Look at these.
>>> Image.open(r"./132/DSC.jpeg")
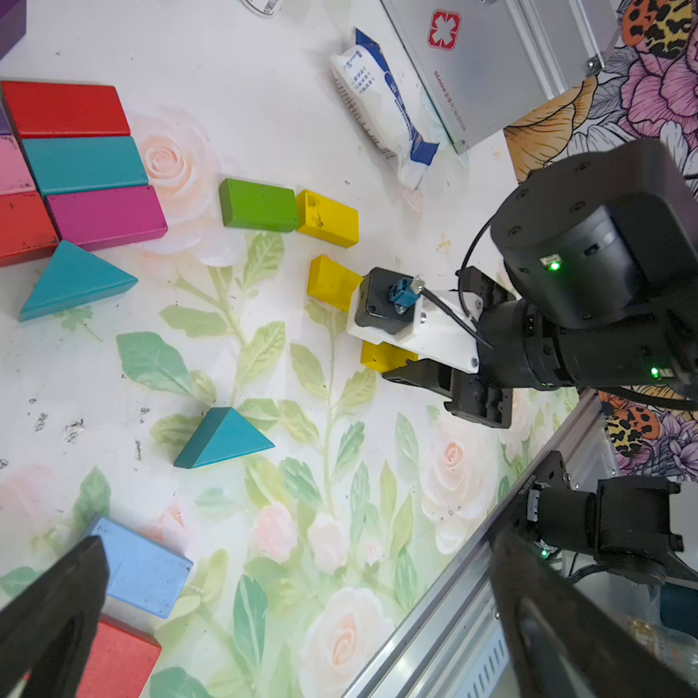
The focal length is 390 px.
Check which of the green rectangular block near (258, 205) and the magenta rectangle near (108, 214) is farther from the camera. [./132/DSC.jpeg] The green rectangular block
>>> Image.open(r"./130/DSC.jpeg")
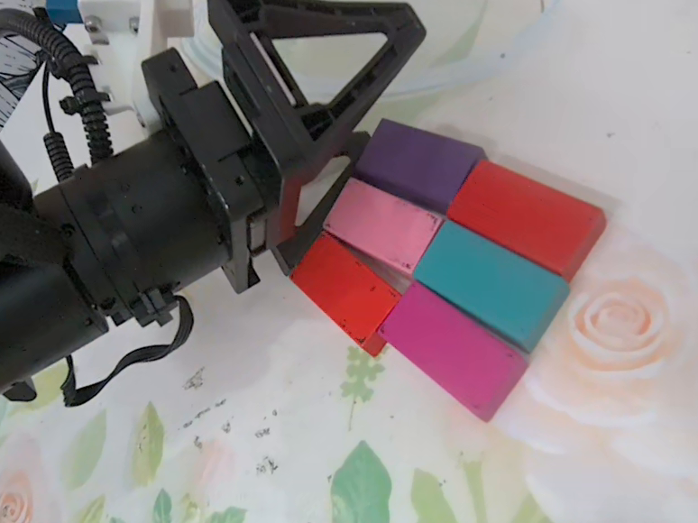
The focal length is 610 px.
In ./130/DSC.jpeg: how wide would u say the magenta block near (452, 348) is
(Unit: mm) 30 millimeters
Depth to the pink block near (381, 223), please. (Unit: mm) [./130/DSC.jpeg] 293 millimeters
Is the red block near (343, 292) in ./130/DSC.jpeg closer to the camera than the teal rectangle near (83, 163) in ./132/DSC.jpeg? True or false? False
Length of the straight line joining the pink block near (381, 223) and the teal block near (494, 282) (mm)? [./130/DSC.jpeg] 64 millimeters
